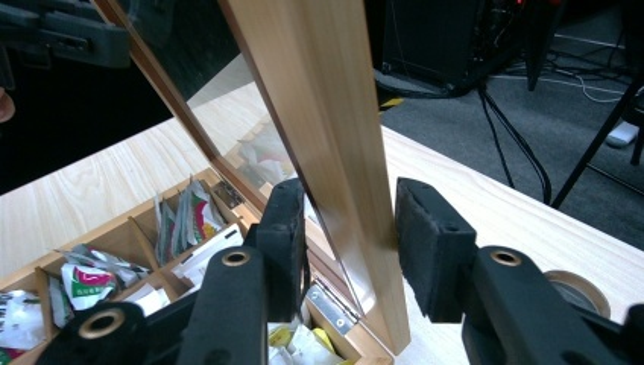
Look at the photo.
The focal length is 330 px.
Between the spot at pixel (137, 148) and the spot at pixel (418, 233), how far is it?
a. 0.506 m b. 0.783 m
a
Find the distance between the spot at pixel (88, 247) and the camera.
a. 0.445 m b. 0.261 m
b
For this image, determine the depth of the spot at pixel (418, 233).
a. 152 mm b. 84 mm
b
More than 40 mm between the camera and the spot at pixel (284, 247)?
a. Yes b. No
a
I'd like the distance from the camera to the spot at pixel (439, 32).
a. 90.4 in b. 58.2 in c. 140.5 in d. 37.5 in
b
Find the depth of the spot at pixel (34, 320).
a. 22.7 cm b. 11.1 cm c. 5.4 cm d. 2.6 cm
a
